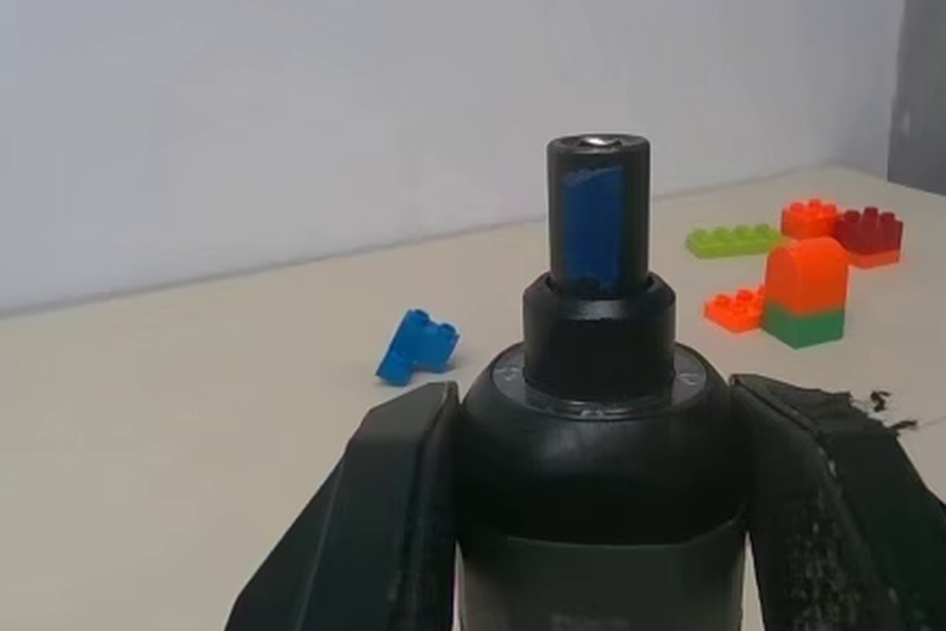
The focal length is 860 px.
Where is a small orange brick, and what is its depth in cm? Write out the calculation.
Position in the image: (737, 310)
Endpoints: (705, 310), (761, 310)
Size in the image = 761 - 705 = 56 px
Physical size ≈ 3.1 cm
Distance from the camera = focal length × physical size / size in the image = 860 × 3.1 / 56 = 47.6 cm
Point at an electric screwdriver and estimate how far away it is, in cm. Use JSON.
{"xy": [590, 498], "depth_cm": 8.3}
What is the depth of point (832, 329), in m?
0.455
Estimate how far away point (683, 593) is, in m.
0.086
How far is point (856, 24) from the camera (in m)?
0.781
